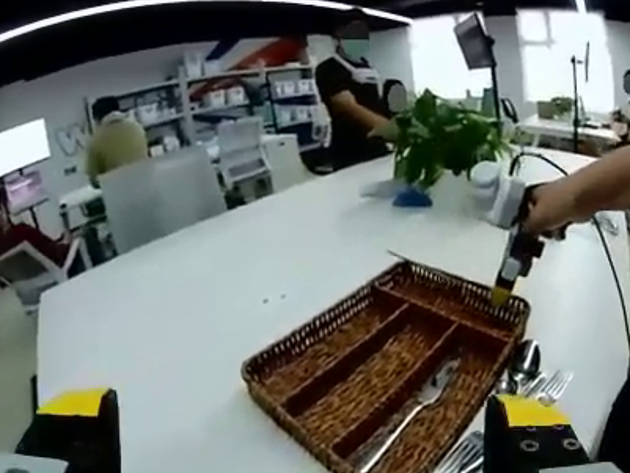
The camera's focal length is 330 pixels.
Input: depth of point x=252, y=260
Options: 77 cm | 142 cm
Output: 77 cm
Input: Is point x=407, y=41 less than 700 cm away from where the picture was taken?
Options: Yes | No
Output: Yes
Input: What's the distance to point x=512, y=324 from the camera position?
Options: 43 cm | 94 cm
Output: 43 cm
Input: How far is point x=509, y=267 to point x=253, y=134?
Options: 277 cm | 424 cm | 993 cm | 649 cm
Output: 277 cm
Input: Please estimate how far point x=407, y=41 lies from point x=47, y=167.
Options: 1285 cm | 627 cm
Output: 627 cm
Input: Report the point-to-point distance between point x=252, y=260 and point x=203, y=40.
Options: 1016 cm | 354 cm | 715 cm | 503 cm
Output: 503 cm
